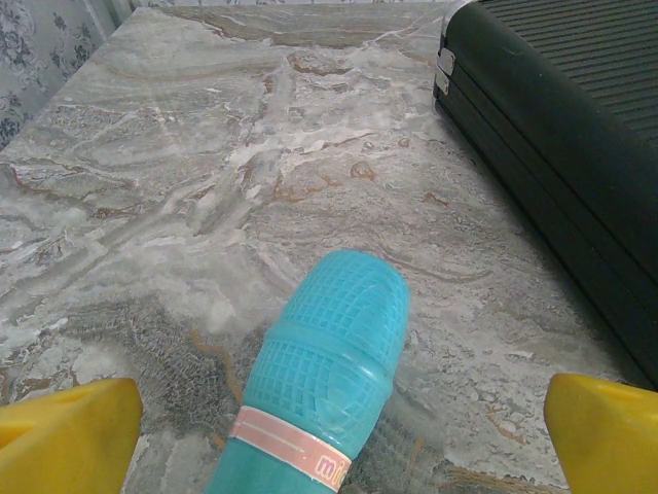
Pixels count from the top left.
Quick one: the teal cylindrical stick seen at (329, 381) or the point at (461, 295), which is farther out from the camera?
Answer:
the point at (461, 295)
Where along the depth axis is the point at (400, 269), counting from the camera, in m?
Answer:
0.184 m
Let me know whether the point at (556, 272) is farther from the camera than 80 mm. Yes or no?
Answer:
yes
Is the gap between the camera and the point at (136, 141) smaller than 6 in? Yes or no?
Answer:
no
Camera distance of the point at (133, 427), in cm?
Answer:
9.2 cm
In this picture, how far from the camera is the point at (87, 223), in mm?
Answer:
215 mm
